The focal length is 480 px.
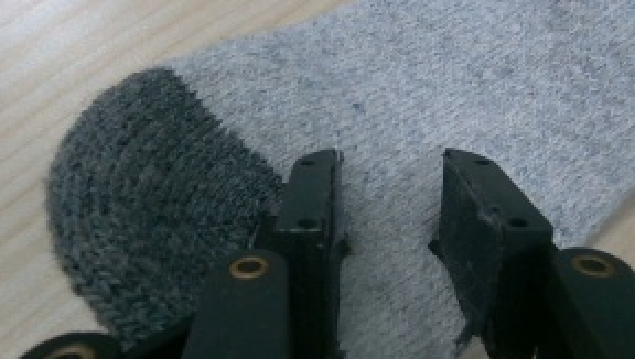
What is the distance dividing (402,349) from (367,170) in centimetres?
4.7

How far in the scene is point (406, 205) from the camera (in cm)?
12.0

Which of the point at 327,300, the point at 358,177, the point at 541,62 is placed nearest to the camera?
the point at 327,300

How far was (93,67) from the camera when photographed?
0.15 m

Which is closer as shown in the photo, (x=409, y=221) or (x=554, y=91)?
(x=409, y=221)

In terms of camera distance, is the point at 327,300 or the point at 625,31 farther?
the point at 625,31

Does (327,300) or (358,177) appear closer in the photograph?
(327,300)

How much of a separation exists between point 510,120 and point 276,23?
3.21 inches

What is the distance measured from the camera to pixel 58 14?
162 mm

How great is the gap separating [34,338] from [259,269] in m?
0.08

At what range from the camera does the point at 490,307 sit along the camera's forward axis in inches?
2.96

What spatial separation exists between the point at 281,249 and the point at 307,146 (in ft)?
0.20

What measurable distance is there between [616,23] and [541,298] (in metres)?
0.13

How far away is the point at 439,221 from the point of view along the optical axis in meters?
0.11

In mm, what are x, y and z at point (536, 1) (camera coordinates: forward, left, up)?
(159, -77, 62)

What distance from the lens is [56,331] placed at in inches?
4.87

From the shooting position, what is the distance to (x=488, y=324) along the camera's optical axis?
77 millimetres

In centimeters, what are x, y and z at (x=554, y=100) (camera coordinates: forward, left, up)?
(14.1, -7.3, 2.4)

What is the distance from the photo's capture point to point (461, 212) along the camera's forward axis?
90 mm

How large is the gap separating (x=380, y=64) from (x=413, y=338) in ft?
0.28

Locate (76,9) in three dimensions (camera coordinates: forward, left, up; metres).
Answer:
(0.163, 0.080, 0.057)

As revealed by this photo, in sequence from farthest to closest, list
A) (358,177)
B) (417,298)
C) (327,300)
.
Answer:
(358,177) > (417,298) > (327,300)

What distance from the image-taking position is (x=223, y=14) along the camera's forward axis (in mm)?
161
